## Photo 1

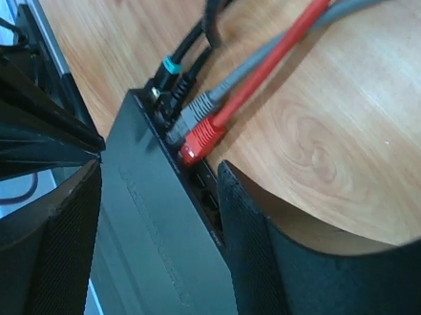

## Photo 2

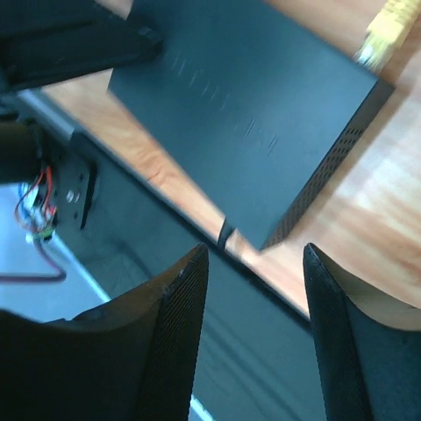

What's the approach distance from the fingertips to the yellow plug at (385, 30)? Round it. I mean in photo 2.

~6 centimeters.

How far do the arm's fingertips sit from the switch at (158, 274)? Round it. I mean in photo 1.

~11 centimeters.

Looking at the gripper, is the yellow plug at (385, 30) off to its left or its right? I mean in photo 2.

Right.

